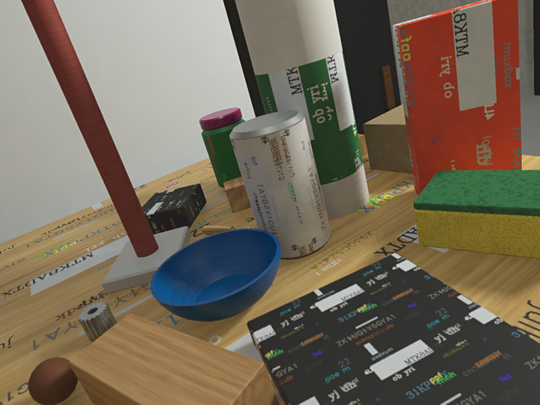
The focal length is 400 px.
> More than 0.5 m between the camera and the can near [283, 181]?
no
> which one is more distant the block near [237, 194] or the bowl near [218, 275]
the block
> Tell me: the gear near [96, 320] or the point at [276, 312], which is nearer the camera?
the point at [276, 312]
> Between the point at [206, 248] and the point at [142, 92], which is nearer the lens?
the point at [206, 248]
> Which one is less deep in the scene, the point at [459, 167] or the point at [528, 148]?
the point at [459, 167]
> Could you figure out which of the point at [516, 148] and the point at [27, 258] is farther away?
the point at [27, 258]
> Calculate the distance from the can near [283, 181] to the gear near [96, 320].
0.186 m
